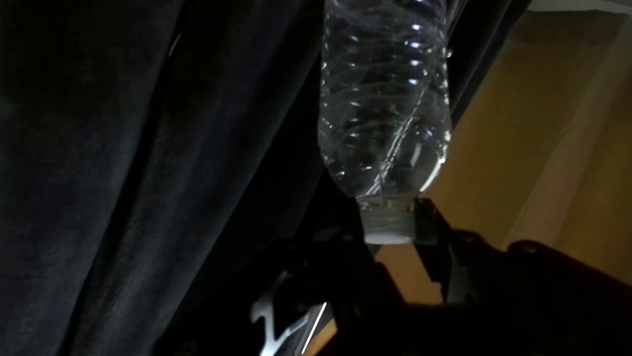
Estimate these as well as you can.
- How far is the spot at (416, 217) from me, looking through this camera (inches)? Leave out the unit.
= 6.3
- Is the spot at (583, 154) nearer than 13 inches to the camera or not? True or false?
= false
- For this image, determine the depth of the spot at (570, 32). In inches, please. Leave out the unit.
= 31.2
- Depth to the spot at (511, 54), please. In inches, please. Leave out the unit.
= 34.2
- Checking: how far is the spot at (383, 223) from my camera right now (inches)? Leave out the unit.
= 6.0
- For this image, determine the depth of the spot at (550, 52). In inches, please. Leave out the unit.
= 32.0
